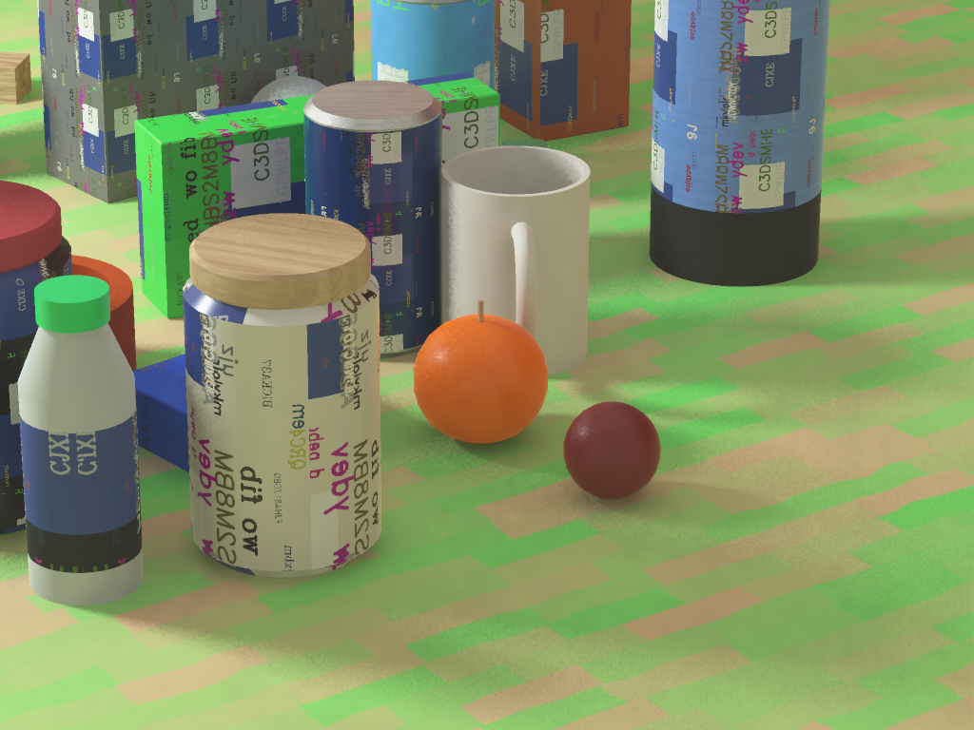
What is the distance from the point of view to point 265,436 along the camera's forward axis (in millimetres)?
1343

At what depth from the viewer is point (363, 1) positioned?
2.125m

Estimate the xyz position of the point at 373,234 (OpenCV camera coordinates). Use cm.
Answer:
(-5.4, -6.2, 155.9)

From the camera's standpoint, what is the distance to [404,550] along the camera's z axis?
1399mm

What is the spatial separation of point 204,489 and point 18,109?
24.06 inches

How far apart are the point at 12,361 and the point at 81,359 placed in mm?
72

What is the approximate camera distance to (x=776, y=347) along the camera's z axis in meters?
1.603

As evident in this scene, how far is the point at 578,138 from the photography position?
6.177ft

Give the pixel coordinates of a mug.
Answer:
(519, 243)

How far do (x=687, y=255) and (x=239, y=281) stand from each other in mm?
409

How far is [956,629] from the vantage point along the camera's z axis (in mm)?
1335

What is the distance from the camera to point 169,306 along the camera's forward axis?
1.630 meters

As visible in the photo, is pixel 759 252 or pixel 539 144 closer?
pixel 759 252

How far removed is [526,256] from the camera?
1.512 metres

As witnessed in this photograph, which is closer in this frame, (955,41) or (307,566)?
(307,566)

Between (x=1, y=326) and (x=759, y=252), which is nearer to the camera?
(x=1, y=326)

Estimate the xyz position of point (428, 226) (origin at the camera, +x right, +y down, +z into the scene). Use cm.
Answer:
(-2.8, -6.6, 157.2)

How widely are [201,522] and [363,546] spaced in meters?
0.069

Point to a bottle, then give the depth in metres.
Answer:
(79, 450), 1.324 metres
